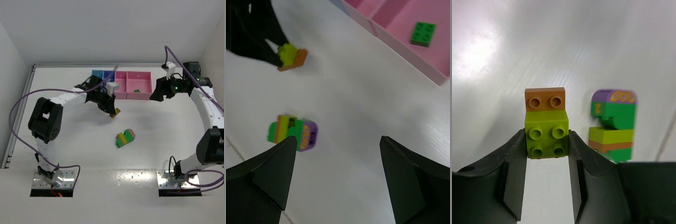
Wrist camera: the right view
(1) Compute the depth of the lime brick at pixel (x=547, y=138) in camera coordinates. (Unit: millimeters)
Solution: 134
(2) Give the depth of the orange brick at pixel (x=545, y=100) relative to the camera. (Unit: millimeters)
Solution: 143
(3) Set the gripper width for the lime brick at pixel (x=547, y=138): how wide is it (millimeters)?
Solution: 31
